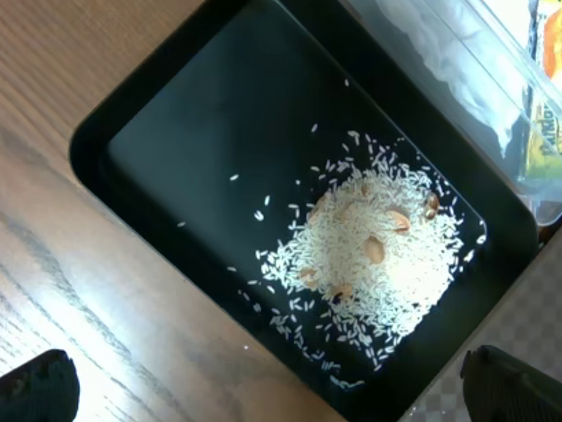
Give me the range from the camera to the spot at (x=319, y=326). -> 31.8 centimeters
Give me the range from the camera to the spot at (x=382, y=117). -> 32.7 centimeters
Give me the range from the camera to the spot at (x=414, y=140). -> 33.0 centimeters
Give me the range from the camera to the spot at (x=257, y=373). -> 31.2 centimeters
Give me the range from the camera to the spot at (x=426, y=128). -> 31.5 centimeters
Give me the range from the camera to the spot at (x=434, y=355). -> 31.7 centimeters
